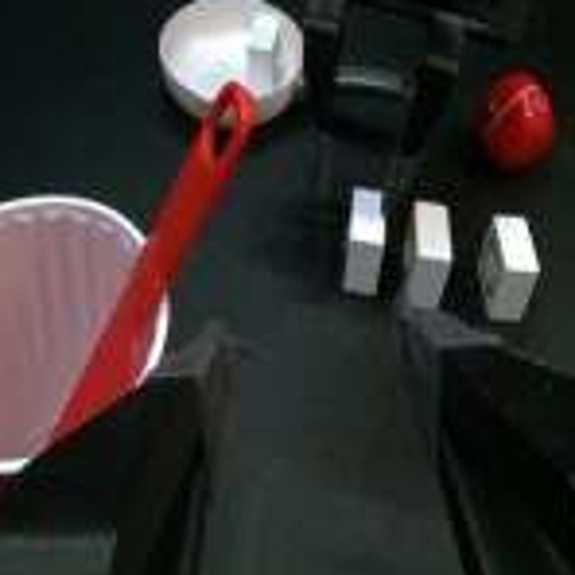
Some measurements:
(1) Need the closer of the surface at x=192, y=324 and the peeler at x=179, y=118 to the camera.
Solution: I can't tell, because I don't see any peeler.
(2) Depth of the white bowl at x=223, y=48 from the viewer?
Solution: The range from the camera to the white bowl at x=223, y=48 is 52.2cm.
